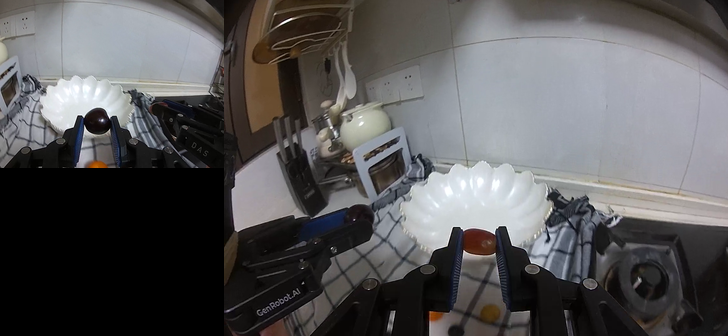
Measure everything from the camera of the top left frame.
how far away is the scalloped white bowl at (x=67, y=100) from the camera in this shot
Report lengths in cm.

Maybe 41.5 centimeters.

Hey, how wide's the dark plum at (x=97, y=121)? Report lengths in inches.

It measures about 1.0 inches.

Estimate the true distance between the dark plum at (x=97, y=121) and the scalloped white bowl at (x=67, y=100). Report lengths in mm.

Just about 319 millimeters.

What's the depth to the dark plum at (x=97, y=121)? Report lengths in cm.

The dark plum at (x=97, y=121) sits about 11.5 centimeters away.

